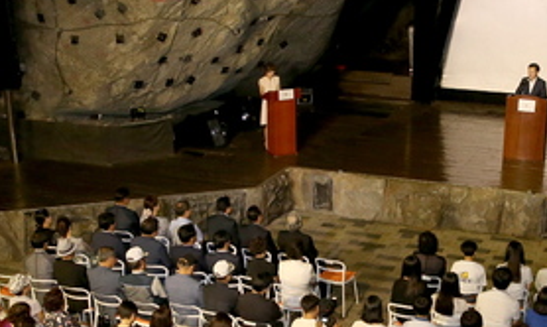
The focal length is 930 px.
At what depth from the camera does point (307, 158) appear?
41.3 feet

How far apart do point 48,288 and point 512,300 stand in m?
4.04

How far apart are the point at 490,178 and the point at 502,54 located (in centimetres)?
451

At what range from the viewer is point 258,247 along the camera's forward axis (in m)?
8.08

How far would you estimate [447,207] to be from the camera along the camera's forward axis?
11.3 meters

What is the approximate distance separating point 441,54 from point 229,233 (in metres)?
7.81

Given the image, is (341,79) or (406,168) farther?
(341,79)

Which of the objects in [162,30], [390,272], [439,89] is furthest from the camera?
[439,89]

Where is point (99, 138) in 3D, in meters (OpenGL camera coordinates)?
(-2.27, 0.31, -12.63)

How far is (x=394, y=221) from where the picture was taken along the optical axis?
1161 cm

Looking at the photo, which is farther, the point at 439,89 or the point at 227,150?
the point at 439,89

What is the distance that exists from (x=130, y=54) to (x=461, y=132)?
494cm

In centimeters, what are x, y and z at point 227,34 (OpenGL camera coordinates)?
(-58, 166, -1241)

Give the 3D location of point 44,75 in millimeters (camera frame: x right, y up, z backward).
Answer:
(-2951, 1117, -12631)

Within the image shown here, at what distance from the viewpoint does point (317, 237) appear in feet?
37.0

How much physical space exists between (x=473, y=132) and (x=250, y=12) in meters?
3.81

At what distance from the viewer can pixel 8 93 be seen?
40.7 ft

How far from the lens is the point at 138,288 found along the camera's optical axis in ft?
25.2

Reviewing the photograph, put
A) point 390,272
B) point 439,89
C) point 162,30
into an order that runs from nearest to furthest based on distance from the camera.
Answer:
point 390,272 → point 162,30 → point 439,89

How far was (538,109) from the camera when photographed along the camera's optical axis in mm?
11710

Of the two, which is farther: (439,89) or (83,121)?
(439,89)

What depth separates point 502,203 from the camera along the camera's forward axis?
1098cm

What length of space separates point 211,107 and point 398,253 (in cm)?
412
